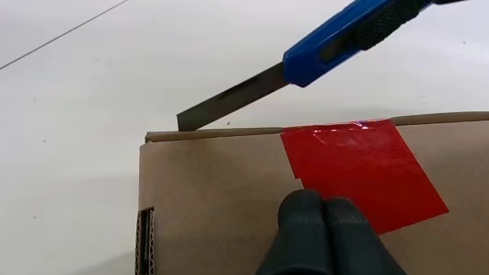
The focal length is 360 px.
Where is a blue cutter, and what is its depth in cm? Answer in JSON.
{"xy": [396, 2], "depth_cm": 11.6}
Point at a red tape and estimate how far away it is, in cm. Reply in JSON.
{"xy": [363, 163], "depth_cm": 13.1}
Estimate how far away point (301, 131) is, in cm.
13.8
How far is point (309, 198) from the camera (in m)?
0.100
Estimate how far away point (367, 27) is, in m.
0.119
